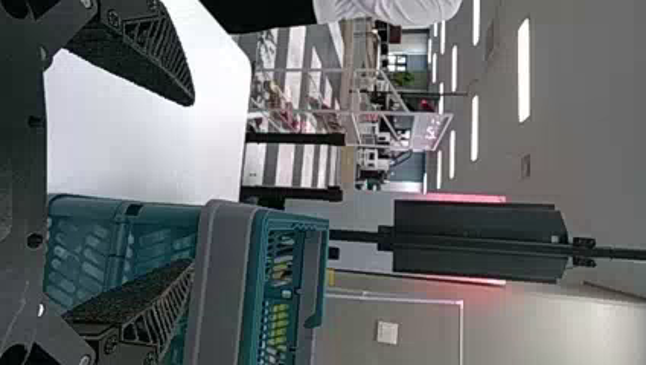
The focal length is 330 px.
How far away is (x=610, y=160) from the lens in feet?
8.015

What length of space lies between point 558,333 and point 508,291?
13.33 inches

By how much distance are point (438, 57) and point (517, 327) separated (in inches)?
208.34

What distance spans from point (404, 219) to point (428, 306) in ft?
2.973

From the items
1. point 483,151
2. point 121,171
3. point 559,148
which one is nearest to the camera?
point 121,171

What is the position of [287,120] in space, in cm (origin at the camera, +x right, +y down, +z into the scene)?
(-23.1, -38.9, 212.5)

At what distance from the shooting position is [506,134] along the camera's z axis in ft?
14.458

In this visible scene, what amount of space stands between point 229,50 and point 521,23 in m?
5.075

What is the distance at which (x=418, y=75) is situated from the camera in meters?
5.752

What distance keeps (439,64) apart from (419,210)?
5340 mm

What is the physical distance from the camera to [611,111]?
2491 mm

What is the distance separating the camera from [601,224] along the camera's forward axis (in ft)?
8.015

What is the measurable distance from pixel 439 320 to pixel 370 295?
0.480 meters

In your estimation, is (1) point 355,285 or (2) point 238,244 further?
(1) point 355,285

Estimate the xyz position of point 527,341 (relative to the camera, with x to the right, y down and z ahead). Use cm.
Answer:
(121.0, 95.0, 193.0)

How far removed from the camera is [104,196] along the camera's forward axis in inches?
15.33

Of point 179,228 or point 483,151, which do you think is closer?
point 179,228

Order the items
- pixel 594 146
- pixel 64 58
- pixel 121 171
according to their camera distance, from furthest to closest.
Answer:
pixel 594 146 → pixel 121 171 → pixel 64 58

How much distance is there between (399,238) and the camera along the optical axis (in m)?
1.417

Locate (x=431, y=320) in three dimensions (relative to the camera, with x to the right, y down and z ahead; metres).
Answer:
(0.683, 0.875, 2.063)

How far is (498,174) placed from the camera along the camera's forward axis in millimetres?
4428

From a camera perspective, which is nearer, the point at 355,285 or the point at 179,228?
the point at 179,228

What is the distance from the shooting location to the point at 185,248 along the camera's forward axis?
0.290 m
